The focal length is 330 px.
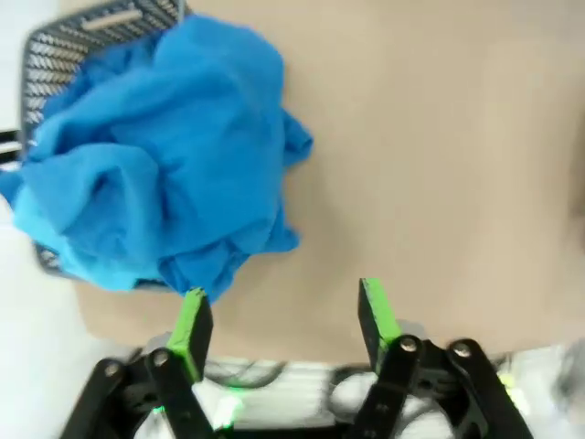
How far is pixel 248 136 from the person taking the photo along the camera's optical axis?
278 millimetres

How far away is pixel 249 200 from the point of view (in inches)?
10.81

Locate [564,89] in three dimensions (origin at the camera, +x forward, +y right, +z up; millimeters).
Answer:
(328, 391, 199)

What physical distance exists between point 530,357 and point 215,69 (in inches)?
34.11

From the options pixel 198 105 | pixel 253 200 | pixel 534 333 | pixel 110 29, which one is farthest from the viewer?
pixel 534 333

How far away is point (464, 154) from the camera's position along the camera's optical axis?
37.6 centimetres

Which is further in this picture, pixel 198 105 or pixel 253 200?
pixel 253 200

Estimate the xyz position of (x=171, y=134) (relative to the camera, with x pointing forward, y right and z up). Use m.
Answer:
(0.239, -0.093, 0.072)

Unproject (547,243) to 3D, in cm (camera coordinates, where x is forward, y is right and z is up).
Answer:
(39.9, 39.0, -2.5)

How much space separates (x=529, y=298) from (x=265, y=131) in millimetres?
471

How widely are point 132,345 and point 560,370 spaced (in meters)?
1.02

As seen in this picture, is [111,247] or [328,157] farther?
[328,157]

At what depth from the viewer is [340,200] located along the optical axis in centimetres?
40.8

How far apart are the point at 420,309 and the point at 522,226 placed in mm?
195

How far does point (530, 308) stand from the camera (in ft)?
1.42

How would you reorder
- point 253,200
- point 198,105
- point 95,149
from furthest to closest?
1. point 253,200
2. point 198,105
3. point 95,149

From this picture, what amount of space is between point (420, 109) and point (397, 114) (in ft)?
0.10

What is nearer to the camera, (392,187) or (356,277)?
(392,187)

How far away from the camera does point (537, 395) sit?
0.59 meters

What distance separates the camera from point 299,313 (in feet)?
1.50

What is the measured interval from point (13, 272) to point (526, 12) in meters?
1.04

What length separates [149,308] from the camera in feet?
1.57

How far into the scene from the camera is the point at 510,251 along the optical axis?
1.341 ft
